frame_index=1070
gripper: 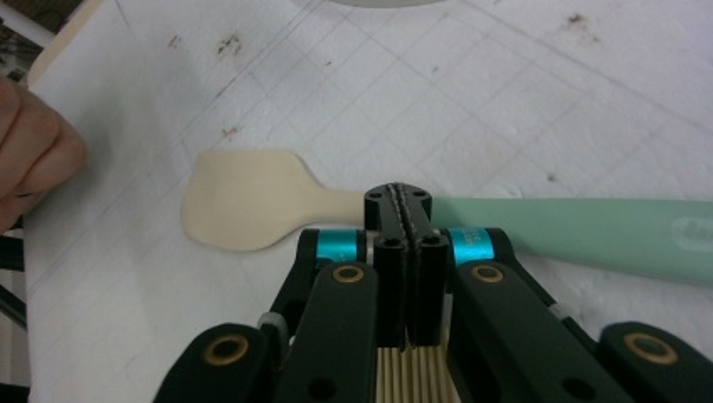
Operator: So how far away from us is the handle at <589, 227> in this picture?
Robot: 91 millimeters
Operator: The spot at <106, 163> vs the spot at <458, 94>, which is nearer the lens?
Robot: The spot at <458, 94>
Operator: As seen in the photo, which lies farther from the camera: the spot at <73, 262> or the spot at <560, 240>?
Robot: The spot at <73, 262>
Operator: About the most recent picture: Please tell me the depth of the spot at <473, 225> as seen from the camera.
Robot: 95 millimeters
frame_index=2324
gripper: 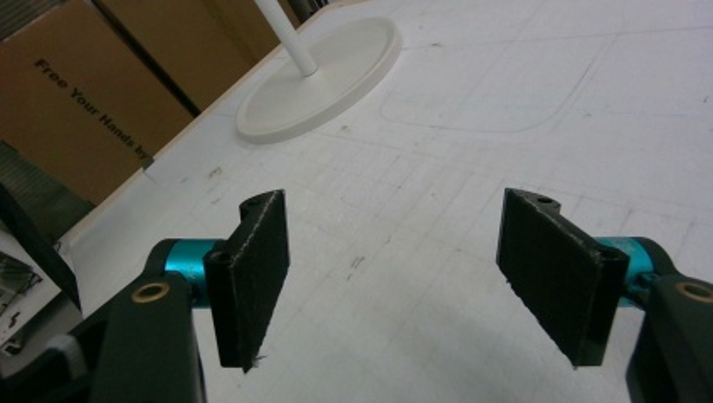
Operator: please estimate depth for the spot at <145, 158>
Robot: 1761 millimeters
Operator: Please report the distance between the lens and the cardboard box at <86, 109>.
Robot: 1575 millimeters
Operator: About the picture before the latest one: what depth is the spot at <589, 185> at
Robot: 94 millimeters
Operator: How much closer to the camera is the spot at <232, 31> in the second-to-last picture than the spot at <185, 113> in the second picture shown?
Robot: 1611 millimeters
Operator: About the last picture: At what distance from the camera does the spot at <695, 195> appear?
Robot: 145 millimeters
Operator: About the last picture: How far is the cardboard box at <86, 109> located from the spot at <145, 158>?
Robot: 306 millimeters
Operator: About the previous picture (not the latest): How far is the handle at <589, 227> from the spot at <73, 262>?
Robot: 227 millimeters
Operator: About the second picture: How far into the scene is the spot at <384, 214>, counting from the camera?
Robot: 222 millimeters
